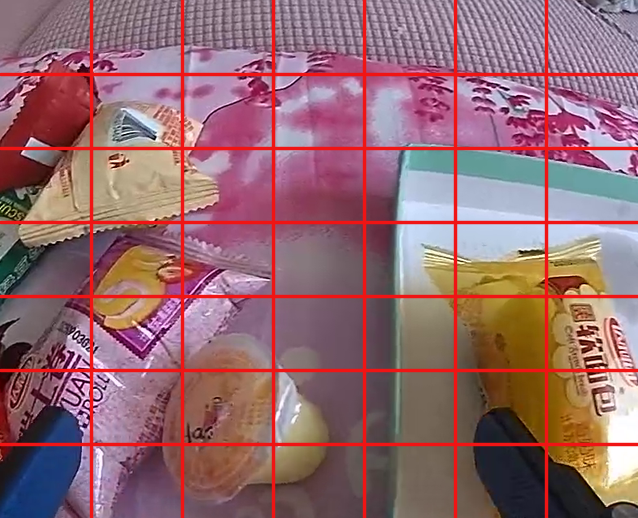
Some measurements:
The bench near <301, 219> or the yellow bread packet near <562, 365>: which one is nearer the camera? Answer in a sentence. Looking at the bench near <301, 219> and the yellow bread packet near <562, 365>, what sits nearer the lens is the yellow bread packet.
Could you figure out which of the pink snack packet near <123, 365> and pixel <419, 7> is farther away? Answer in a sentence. Depth comparison of the pink snack packet near <123, 365> and pixel <419, 7>: the farther is pixel <419, 7>.
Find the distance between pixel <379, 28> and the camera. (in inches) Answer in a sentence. The depth at pixel <379, 28> is 12.5 inches.
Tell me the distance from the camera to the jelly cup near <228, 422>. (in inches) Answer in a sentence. The picture puts the jelly cup near <228, 422> at a depth of 4.8 inches.
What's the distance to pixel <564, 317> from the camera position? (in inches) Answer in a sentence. By my estimate, pixel <564, 317> is 4.8 inches from the camera.
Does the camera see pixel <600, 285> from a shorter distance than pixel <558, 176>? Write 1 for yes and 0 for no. 1
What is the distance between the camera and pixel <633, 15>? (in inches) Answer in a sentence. The z-distance from the camera to pixel <633, 15> is 14.1 inches.
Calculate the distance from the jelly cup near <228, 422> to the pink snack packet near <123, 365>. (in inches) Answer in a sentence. The distance separating the jelly cup near <228, 422> and the pink snack packet near <123, 365> is roughly 1.5 inches.
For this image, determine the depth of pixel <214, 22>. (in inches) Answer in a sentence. The camera sees pixel <214, 22> at a depth of 12.6 inches.
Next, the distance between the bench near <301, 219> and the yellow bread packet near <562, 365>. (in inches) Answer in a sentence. The Euclidean distance from the bench near <301, 219> to the yellow bread packet near <562, 365> measures 4.8 inches.
